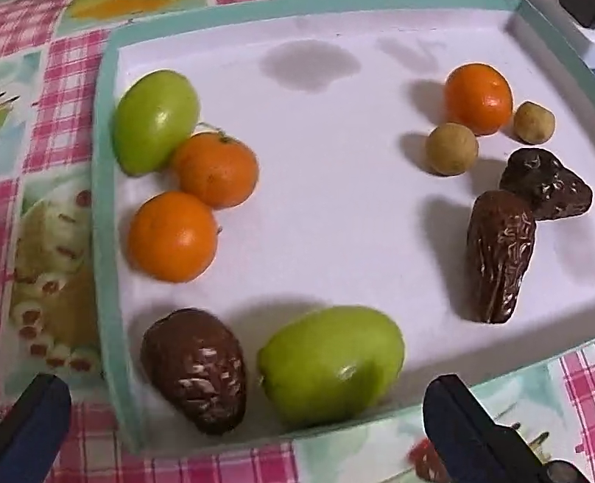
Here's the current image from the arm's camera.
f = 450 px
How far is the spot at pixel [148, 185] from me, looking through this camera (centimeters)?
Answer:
The distance from the camera to the spot at pixel [148, 185] is 20.5 cm.
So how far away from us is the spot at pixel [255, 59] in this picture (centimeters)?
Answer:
Measured from the camera, the spot at pixel [255, 59] is 25.4 cm away.
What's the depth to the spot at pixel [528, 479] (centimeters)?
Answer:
The spot at pixel [528, 479] is at a depth of 6.5 cm.
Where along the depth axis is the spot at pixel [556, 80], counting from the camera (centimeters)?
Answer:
The camera sees the spot at pixel [556, 80] at a depth of 26.2 cm.
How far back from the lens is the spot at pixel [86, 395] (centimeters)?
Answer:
The estimated depth of the spot at pixel [86, 395] from the camera is 15.8 cm.
